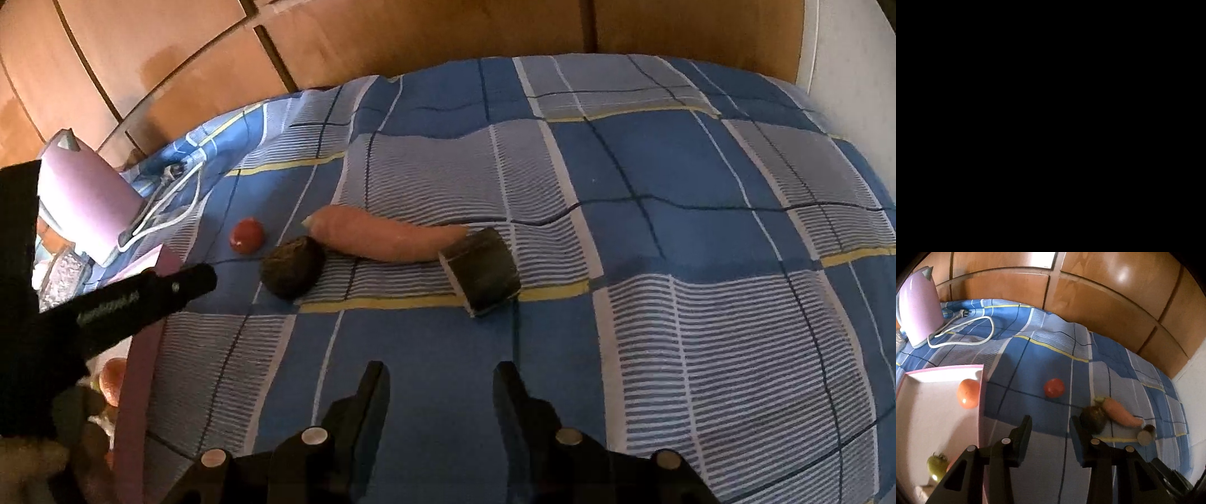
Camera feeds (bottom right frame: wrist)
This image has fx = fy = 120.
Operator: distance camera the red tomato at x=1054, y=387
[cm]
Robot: Looks like 16.4 cm.
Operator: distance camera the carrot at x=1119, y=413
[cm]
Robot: Looks like 16.0 cm.
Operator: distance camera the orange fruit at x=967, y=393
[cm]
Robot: Looks like 11.3 cm.
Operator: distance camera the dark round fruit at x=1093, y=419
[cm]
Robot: Looks like 14.6 cm.
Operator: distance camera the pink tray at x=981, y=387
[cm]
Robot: Looks like 12.4 cm.
